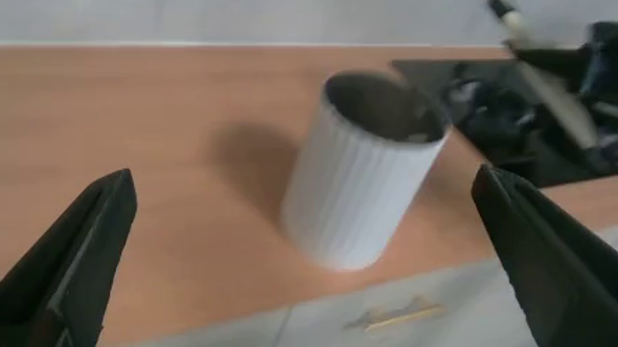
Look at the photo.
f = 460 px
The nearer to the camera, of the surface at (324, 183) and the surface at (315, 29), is the surface at (324, 183).
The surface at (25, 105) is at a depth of 62.4cm.
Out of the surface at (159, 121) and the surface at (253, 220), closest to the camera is the surface at (253, 220).
